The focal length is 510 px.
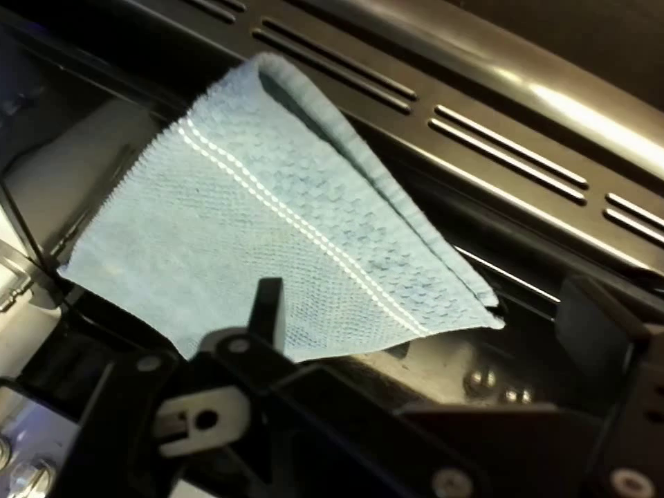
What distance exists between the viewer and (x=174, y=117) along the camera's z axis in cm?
28.0

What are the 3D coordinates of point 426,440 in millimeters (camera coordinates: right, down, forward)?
(14, 29, 77)

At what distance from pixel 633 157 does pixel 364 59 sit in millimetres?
165

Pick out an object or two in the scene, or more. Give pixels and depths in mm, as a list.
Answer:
- towel (271,227): 307 mm
- oven handle (576,104): 254 mm

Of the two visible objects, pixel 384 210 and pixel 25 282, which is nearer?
pixel 384 210

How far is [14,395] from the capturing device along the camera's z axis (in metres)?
0.669

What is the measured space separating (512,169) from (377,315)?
12.6 cm

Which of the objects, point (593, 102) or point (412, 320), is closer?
point (593, 102)

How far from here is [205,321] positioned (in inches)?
19.17

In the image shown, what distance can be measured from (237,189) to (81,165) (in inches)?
6.18

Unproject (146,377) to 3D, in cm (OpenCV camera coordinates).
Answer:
(-3.8, 2.6, 10.3)

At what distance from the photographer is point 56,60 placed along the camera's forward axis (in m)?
0.282

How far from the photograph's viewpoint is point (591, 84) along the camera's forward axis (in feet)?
0.842

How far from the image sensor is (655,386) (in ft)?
0.306

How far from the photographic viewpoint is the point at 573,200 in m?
0.314

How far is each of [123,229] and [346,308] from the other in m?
0.179

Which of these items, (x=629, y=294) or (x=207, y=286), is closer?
(x=629, y=294)

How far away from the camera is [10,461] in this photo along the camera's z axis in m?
0.635
